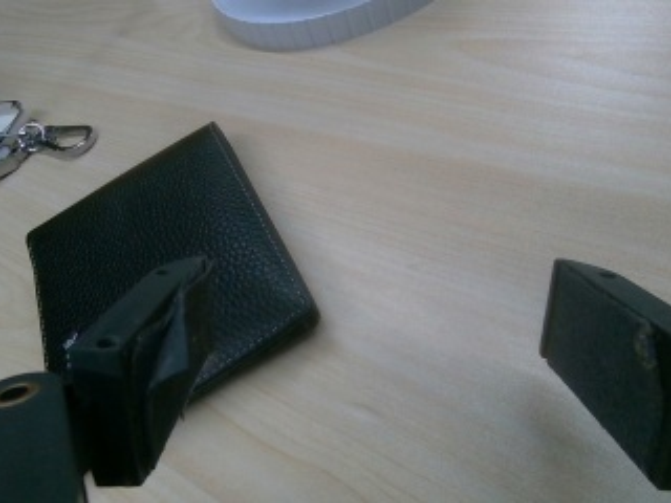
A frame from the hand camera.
The estimated depth of the black wallet at (152, 239) from the camera is 7.1 in.
The range from the camera to the spot at pixel (13, 453) is 2.0 in.
The distance between the camera and the table at (479, 158) comes out to 6.8 in.
The spot at pixel (470, 363) has a depth from the camera of 5.4 in.
